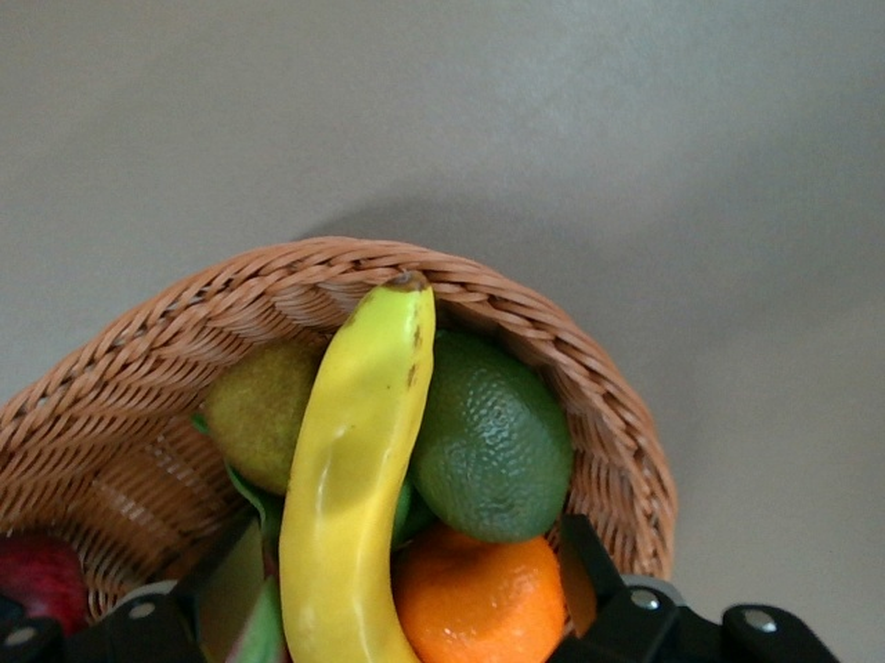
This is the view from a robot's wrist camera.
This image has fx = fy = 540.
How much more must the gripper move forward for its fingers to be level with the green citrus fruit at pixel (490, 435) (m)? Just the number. 0.027
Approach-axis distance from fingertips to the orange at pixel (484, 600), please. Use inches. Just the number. 1.4
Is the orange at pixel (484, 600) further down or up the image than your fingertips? down
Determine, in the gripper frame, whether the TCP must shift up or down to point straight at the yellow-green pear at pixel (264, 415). up
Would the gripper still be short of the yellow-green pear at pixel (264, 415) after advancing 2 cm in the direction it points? yes
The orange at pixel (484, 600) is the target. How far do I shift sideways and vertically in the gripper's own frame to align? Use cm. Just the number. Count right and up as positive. 2.6, -4.7
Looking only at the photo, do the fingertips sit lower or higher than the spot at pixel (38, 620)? higher
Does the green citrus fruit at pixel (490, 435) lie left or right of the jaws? right
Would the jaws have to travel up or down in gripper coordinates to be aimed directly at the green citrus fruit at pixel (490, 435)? up
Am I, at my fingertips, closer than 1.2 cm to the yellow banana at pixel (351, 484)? no
